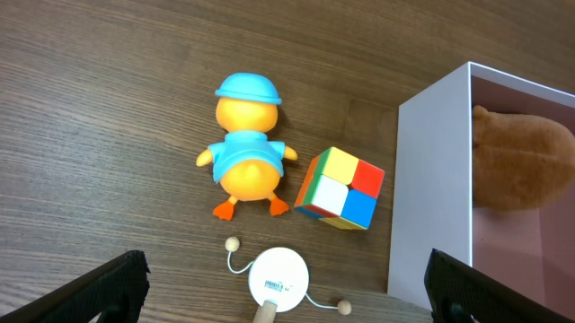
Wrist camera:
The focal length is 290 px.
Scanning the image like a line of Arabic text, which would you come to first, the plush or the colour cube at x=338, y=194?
the plush
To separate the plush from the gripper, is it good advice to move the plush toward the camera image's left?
no
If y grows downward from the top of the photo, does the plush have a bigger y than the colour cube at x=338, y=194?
no
